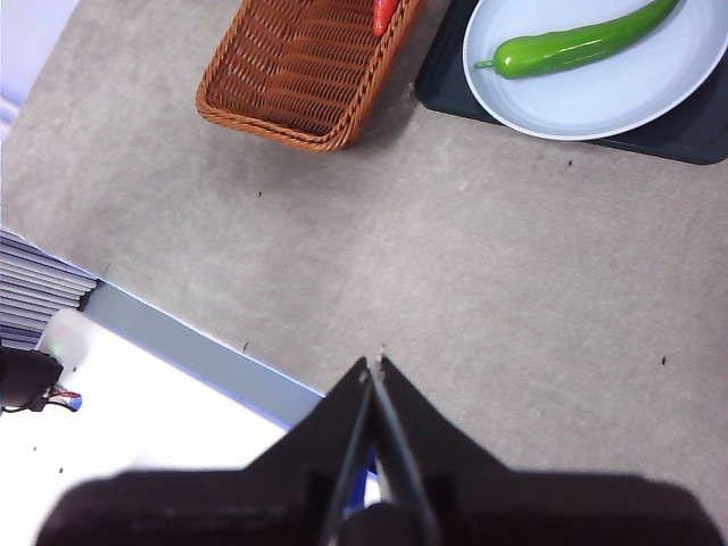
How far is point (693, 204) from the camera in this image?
37.1 centimetres

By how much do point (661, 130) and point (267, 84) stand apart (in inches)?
15.03

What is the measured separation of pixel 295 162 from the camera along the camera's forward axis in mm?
525

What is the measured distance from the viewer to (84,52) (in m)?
0.728

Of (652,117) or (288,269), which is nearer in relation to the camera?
(652,117)

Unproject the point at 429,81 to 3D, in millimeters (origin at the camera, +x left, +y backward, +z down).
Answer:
(-53, -484, -179)

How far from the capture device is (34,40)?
752mm

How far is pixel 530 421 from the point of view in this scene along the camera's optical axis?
373mm

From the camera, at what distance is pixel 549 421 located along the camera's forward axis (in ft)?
1.206

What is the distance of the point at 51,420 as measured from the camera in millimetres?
573

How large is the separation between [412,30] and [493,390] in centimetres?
35.7

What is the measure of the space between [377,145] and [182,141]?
0.251m

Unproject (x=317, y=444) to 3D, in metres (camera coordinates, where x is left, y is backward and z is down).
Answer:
(0.009, -0.087, 0.029)

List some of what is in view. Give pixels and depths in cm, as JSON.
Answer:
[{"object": "pepper", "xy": [578, 46], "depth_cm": 40.5}]

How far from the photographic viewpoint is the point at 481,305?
1.344 feet

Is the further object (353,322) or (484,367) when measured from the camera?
(353,322)

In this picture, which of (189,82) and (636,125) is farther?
(189,82)

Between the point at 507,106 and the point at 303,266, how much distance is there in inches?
9.11
